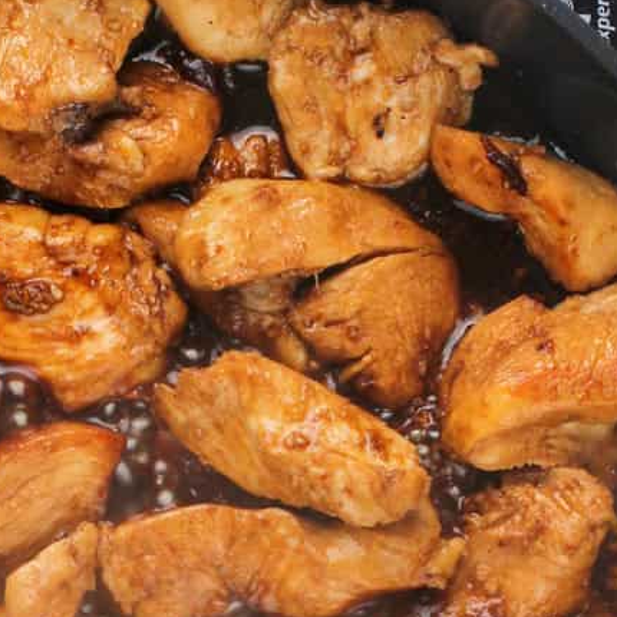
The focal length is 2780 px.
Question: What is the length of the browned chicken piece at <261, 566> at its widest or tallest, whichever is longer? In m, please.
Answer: roughly 0.07 m

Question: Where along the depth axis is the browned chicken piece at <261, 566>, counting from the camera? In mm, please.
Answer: roughly 537 mm

